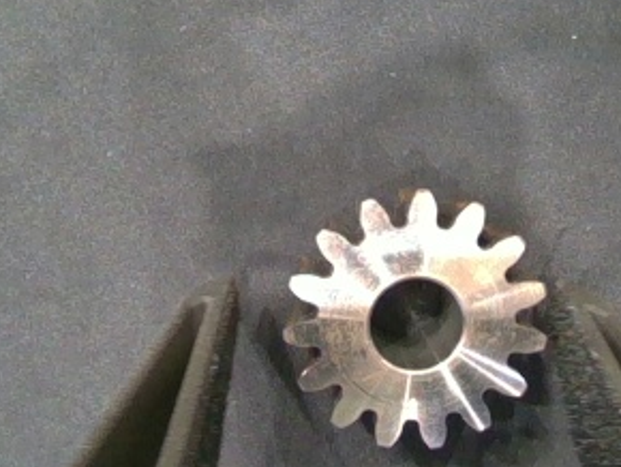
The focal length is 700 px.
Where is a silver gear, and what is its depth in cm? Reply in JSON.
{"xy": [416, 253], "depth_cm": 11.0}
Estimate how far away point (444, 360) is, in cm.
11.3
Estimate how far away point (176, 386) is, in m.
0.10
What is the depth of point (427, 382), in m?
0.11
